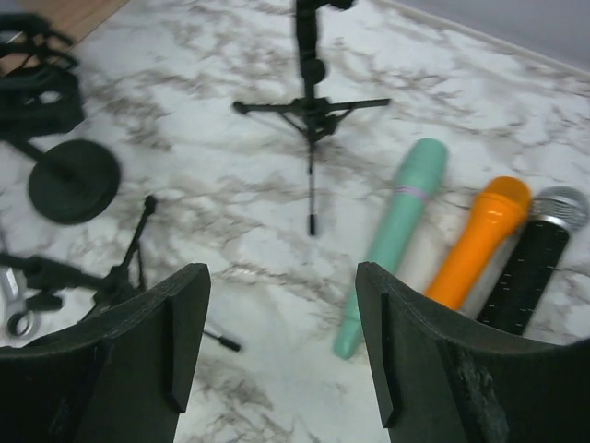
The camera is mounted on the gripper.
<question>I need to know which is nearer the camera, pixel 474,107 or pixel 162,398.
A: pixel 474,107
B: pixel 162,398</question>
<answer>B</answer>
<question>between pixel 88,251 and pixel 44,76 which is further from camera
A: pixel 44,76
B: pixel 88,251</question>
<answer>B</answer>
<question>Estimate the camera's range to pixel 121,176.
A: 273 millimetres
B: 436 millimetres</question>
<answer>B</answer>
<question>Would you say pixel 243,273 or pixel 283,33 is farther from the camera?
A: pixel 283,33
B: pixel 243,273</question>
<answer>A</answer>
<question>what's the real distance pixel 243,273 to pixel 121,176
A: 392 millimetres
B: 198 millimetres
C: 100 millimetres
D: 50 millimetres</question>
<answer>B</answer>
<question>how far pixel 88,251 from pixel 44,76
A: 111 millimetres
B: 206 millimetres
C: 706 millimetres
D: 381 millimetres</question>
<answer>B</answer>
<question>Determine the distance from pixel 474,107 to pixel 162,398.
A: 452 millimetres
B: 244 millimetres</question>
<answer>A</answer>
